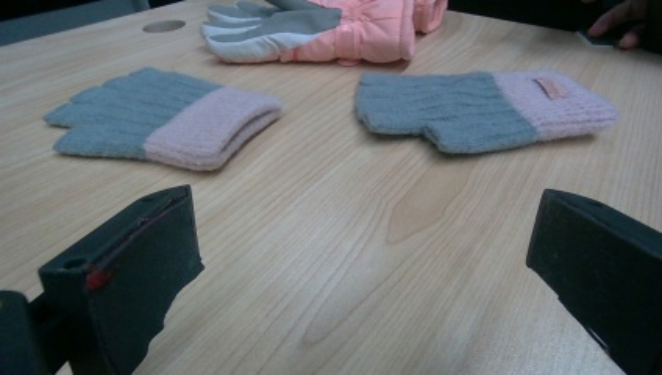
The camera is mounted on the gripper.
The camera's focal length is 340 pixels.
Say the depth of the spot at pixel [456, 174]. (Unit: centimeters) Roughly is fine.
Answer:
It's 19 centimeters away.
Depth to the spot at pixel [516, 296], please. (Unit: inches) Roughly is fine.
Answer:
Looks like 5 inches.
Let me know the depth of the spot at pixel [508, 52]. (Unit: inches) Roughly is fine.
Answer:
Roughly 13 inches from the viewpoint.
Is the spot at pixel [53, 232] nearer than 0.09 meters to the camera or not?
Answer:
no
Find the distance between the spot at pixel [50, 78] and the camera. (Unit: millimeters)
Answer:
Roughly 301 millimeters from the viewpoint.
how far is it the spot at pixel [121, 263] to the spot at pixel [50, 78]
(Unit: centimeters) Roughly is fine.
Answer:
They're about 34 centimeters apart.
